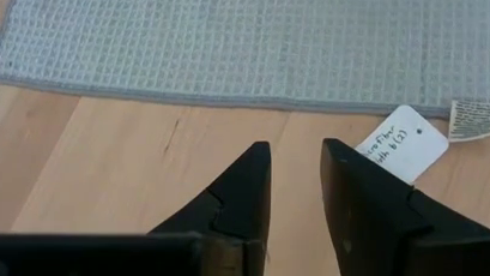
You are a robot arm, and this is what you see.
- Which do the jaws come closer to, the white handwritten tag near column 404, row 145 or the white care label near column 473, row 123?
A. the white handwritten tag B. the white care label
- A.
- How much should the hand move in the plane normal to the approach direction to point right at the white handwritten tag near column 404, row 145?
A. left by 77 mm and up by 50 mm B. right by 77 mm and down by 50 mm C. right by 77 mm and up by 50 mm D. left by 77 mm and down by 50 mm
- B.
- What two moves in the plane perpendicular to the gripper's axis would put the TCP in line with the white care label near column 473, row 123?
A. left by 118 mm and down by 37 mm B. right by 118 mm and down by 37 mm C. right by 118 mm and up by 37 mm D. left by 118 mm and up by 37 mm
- B.
